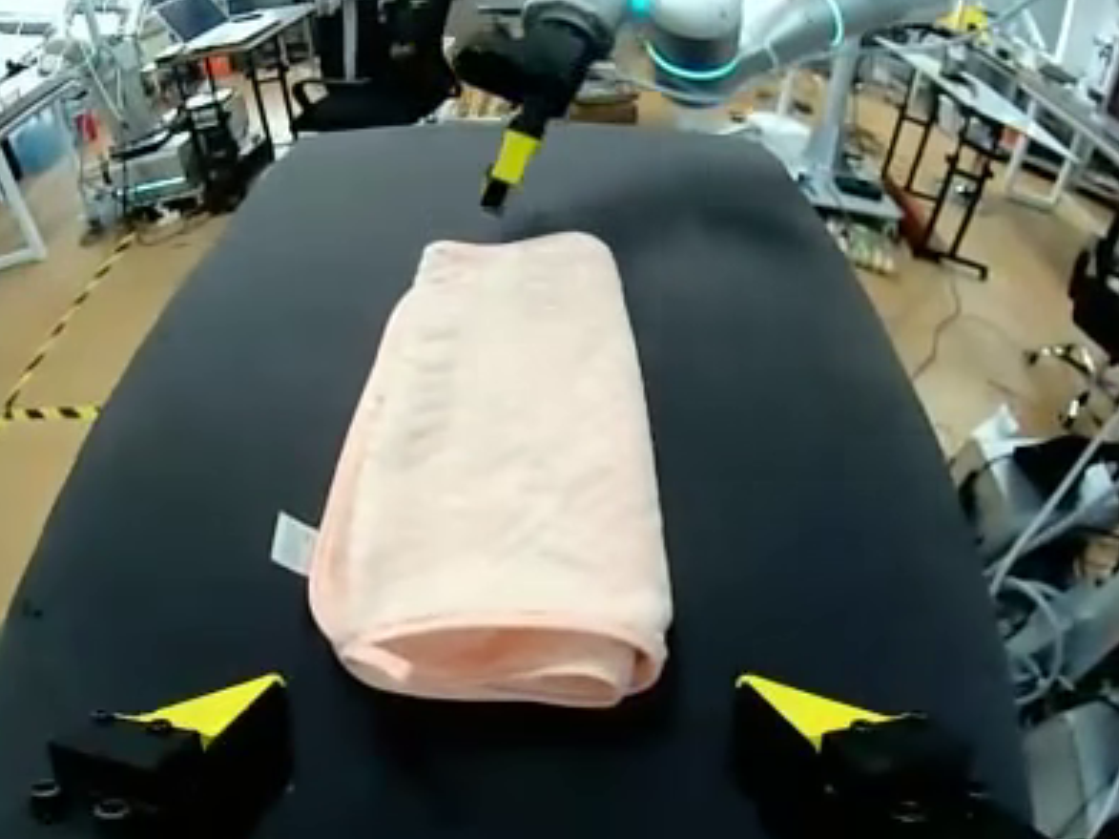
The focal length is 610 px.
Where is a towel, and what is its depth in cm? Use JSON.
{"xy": [487, 556], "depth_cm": 29.1}
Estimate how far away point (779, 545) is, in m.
0.345
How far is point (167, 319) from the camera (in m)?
0.510
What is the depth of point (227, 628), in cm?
32.1
